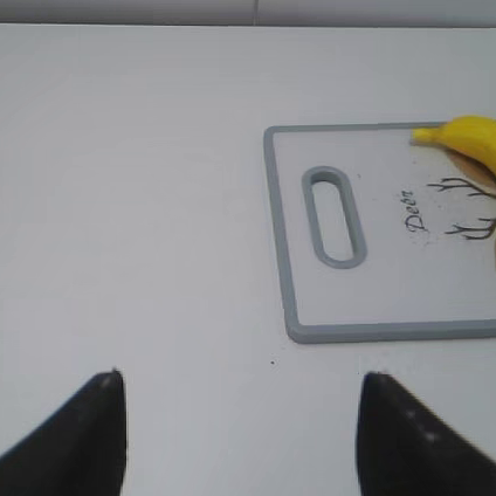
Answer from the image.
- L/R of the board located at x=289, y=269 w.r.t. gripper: right
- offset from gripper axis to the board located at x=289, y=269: 39 millimeters right; 81 millimeters down
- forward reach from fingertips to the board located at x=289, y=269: 298 millimeters
